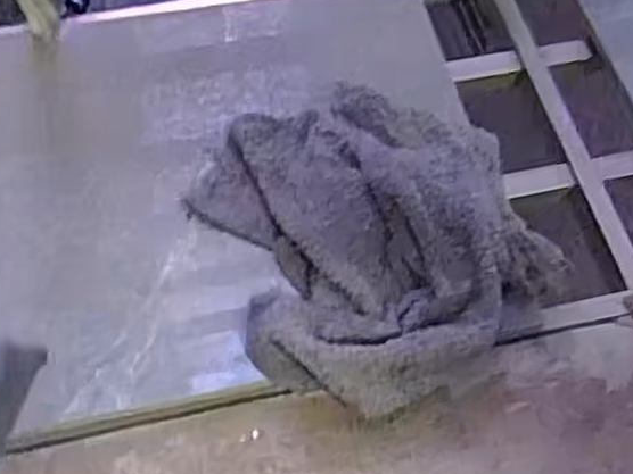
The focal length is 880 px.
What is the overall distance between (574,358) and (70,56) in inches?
16.31

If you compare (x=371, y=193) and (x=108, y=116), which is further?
(x=108, y=116)

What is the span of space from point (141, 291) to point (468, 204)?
206 millimetres

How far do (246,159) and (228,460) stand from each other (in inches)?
7.81

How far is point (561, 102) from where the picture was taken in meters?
0.643

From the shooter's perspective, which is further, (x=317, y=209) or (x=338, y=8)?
(x=338, y=8)

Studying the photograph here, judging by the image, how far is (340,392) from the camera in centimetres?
48.7

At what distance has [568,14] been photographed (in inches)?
26.97

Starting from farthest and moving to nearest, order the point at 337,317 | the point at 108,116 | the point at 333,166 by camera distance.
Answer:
the point at 108,116, the point at 333,166, the point at 337,317

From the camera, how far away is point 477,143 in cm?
57.8

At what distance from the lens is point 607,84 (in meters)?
0.647

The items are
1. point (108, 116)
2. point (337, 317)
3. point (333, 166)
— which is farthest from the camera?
point (108, 116)

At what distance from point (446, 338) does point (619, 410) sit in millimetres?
112

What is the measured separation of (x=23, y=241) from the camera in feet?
1.853

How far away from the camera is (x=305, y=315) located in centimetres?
50.4

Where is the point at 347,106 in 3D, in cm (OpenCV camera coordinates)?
(2.2, -8.9, 59.8)

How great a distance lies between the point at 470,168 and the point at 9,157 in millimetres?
309

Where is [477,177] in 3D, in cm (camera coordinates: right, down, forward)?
(10.2, -3.7, 55.1)

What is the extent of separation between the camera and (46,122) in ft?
2.045

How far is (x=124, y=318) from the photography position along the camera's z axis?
53.3 centimetres

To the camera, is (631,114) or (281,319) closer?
(281,319)

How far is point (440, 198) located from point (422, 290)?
0.059m

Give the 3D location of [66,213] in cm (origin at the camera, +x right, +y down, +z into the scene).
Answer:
(-15.9, -1.5, 57.4)
